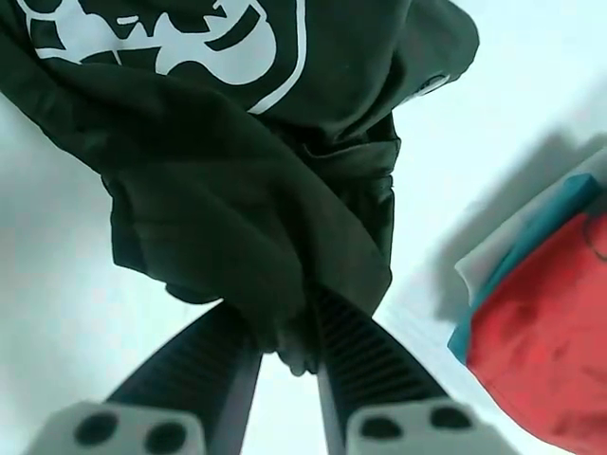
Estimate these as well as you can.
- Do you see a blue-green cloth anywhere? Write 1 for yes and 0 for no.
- 1
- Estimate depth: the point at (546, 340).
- roughly 21.1 cm
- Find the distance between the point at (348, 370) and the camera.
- roughly 9.6 cm
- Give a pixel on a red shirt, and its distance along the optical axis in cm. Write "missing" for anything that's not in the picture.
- (541, 341), 21.2 cm
